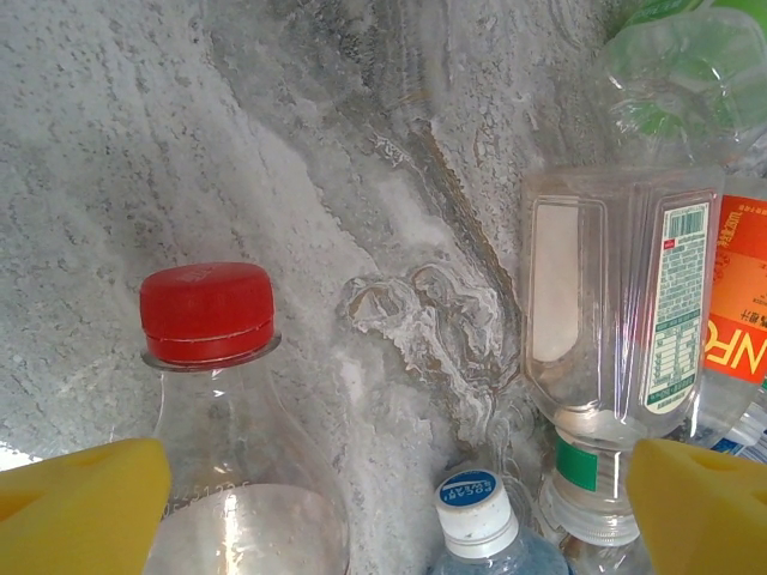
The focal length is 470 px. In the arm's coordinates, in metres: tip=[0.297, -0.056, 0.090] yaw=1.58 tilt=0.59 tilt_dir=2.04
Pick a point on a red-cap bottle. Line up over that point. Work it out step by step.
Red-cap bottle: at (206, 314)
Where the gripper would land: (277, 354)
Error right in the image ≈ -0.028 m
Error up in the image ≈ 0.027 m
Image right, in the arm's axes = (cos(yaw), sin(yaw)) = (cos(1.58), sin(1.58)) = (-0.009, 1.000)
Image up, in the arm's axes = (-sin(yaw), cos(yaw)) = (-1.000, -0.009)
Move = error right × image right + error up × image up = -0.028 × (-0.009, 1.000) + 0.027 × (-1.000, -0.009) = (-0.027, -0.028) m
Goal = tip + move = (0.297, -0.056) + (-0.027, -0.028) = (0.270, -0.084) m
Length of the move = √((-0.027)² + (-0.028)²) = 0.039 m
Lined up already (within 0.02 m)? 0.039 ≥ 0.02, so no
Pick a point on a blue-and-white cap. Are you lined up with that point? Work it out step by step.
Blue-and-white cap: at (467, 491)
Where the gripper would land: (277, 354)
Error right in the image ≈ 0.070 m
Error up in the image ≈ -0.068 m
Image right, in the arm's axes = (cos(yaw), sin(yaw)) = (cos(1.58), sin(1.58)) = (-0.009, 1.000)
Image up, in the arm's axes = (-sin(yaw), cos(yaw)) = (-1.000, -0.009)
Move = error right × image right + error up × image up = 0.070 × (-0.009, 1.000) + (-0.068) × (-1.000, -0.009) = (0.067, 0.071) m
Goal = tip + move = (0.297, -0.056) + (0.067, 0.071) = (0.364, 0.015) m
Length of the move = √(0.067² + 0.071²) = 0.098 m
Lined up (within 0.02 m)? 0.098 ≥ 0.02, so no
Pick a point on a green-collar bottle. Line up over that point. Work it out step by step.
Green-collar bottle: at (611, 347)
Where the gripper would land: (277, 354)
Error right in the image ≈ 0.103 m
Error up in the image ≈ -0.001 m
Image right, in the arm's axes = (cos(yaw), sin(yaw)) = (cos(1.58), sin(1.58)) = (-0.009, 1.000)
Image up, in the arm's axes = (-sin(yaw), cos(yaw)) = (-1.000, -0.009)
Move = error right × image right + error up × image up = 0.103 × (-0.009, 1.000) + (-0.001) × (-1.000, -0.009) = (0.000, 0.103) m
Goal = tip + move = (0.297, -0.056) + (0.000, 0.103) = (0.297, 0.047) m
Length of the move = √(0.000² + 0.103²) = 0.103 m
Lined up already (within 0.02 m)? 0.103 ≥ 0.02, so no
